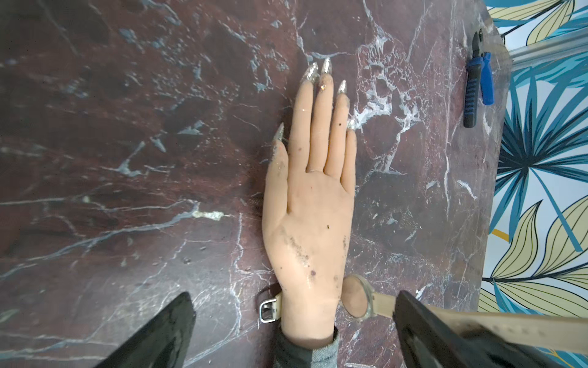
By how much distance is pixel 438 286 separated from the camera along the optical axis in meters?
0.383

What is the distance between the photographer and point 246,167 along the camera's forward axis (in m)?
0.160

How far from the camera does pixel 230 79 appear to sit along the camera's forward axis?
14.8 centimetres

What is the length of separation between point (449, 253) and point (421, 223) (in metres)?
0.145

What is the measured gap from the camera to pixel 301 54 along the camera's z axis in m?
0.179

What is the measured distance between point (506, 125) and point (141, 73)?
2.703 feet

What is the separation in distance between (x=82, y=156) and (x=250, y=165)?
0.310ft

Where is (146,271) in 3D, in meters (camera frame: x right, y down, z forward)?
(-0.092, 0.052, 0.129)

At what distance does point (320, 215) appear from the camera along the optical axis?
160 millimetres

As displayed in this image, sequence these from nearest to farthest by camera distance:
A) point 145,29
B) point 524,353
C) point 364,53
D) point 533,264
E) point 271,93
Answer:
point 524,353, point 145,29, point 271,93, point 364,53, point 533,264

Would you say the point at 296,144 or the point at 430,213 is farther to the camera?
the point at 430,213

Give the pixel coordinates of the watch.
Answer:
(355, 297)

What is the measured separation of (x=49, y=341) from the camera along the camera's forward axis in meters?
0.108

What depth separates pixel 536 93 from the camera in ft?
1.745

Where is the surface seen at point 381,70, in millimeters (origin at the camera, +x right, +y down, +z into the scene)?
(104, -123, 240)

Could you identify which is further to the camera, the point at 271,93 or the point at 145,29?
the point at 271,93

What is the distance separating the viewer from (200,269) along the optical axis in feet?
0.481

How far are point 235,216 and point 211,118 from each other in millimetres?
69
